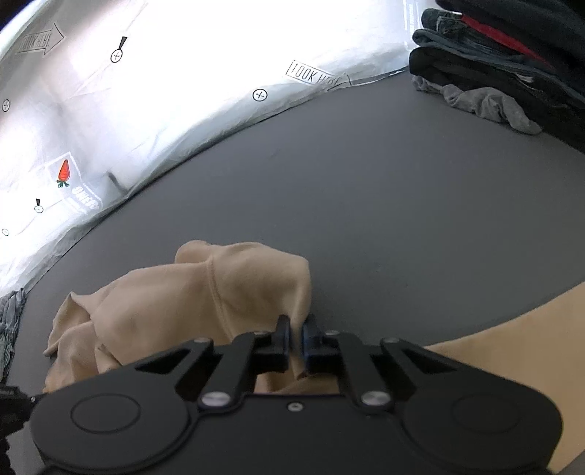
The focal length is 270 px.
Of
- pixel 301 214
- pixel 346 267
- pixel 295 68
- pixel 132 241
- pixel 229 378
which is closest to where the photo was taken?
pixel 229 378

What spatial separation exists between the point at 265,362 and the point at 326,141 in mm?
352

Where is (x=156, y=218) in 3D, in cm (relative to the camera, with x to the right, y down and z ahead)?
(-22.2, -5.2, 38.0)

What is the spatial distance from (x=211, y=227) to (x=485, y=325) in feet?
0.97

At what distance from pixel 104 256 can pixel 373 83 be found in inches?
24.43

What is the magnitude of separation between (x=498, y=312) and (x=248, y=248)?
174mm

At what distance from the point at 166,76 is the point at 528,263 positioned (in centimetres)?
55.5

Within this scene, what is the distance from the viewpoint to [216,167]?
42.7cm

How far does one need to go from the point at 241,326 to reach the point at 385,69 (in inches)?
22.75

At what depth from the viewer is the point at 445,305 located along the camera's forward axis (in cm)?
17.2

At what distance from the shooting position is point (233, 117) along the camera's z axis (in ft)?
1.55

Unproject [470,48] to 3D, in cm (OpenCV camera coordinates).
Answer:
(24.5, -29.2, 24.8)

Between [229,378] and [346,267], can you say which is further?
[346,267]

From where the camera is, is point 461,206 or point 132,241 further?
point 132,241

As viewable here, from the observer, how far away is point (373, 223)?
24.5cm

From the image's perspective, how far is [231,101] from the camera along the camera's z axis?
445mm

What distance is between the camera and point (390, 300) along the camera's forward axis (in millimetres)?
189

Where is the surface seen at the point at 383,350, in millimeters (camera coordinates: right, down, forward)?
(28, 33, 84)

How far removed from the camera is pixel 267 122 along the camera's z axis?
0.50m

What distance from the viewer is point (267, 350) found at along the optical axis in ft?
0.30

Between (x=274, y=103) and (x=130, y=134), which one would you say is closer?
(x=130, y=134)

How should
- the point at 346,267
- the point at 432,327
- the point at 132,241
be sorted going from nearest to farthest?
the point at 432,327, the point at 346,267, the point at 132,241

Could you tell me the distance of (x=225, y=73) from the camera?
397 millimetres
